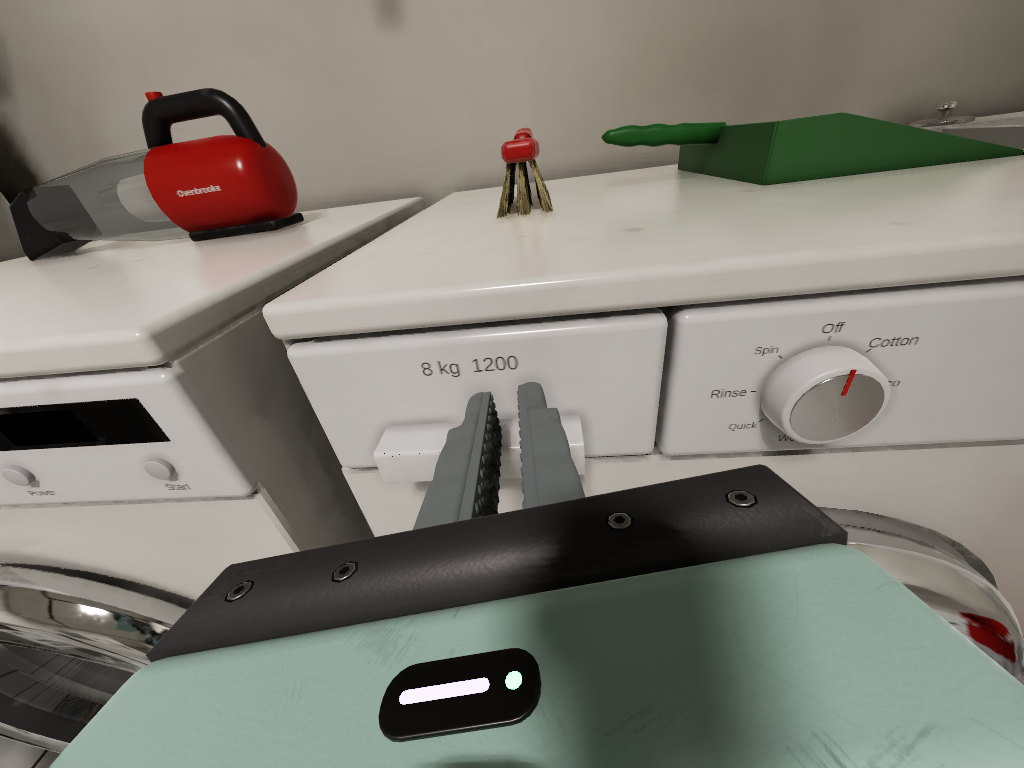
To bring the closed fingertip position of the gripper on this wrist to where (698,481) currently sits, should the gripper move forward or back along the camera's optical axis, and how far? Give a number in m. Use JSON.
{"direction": "back", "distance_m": 0.115}

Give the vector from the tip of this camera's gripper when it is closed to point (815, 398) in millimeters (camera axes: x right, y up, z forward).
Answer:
(150, 6, -1)

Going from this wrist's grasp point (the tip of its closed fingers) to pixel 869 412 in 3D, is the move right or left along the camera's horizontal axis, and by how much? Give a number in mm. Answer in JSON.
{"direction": "right", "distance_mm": 180}

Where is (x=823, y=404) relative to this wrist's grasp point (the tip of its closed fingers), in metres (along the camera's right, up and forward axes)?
(0.156, 0.003, 0.001)

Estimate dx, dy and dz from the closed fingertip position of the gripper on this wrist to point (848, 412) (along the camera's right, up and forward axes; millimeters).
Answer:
(170, -1, 2)

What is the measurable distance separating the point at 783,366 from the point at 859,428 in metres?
0.049

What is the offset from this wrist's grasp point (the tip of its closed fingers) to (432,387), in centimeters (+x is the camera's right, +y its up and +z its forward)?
(-4.5, 1.1, 3.3)

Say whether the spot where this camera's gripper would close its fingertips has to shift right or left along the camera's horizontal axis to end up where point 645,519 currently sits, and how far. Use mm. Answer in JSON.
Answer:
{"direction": "right", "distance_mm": 24}

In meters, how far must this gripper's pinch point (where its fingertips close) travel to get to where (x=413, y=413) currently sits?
0.074

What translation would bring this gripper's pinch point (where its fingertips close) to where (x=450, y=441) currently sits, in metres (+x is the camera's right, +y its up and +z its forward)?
(-0.021, -0.008, -0.049)

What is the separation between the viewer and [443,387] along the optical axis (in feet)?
0.715

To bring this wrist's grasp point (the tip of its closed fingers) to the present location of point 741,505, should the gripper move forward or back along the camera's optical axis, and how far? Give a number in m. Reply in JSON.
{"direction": "back", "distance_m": 0.123}

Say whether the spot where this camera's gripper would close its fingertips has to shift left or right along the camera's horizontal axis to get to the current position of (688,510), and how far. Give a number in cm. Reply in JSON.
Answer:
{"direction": "right", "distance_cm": 3.1}

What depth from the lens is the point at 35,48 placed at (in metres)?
0.609

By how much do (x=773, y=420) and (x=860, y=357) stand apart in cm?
4.8

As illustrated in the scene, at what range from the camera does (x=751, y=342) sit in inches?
7.58

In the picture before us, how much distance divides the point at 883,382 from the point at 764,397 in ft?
0.156

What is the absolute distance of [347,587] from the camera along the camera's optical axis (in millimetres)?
65

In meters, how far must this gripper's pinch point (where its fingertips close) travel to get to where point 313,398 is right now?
0.127

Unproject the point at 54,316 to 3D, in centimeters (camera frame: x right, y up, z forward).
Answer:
(-28.5, 4.2, 23.3)
